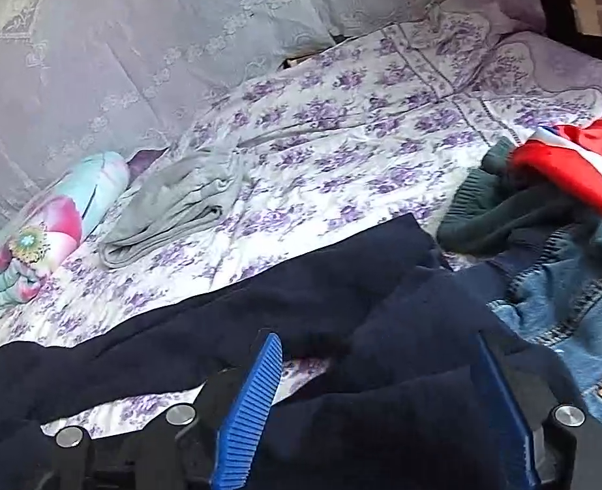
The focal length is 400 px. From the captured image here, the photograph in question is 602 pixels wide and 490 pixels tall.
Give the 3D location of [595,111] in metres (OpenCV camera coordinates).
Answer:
(0.353, -0.166, 0.373)

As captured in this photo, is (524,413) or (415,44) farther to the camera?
(415,44)

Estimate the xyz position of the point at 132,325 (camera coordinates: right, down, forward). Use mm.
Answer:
(-172, 80, 374)

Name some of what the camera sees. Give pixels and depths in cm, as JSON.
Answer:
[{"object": "folded grey garment", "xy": [179, 209], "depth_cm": 56.5}, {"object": "pants", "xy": [308, 293], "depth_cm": 30.7}]

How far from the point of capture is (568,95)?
43.2cm

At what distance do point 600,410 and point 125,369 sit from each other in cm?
35.7

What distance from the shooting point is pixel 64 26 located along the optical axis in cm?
76.9

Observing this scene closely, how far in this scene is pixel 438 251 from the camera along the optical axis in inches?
10.75

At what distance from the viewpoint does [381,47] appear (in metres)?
0.69

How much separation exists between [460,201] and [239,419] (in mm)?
273

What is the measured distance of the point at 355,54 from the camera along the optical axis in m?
0.71

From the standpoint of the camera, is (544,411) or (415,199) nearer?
(544,411)

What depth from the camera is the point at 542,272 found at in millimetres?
194

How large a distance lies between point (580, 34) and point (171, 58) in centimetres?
80.9

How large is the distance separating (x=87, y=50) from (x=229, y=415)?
1029 millimetres

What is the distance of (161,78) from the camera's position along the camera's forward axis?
33.02 inches

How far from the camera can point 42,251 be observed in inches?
25.38
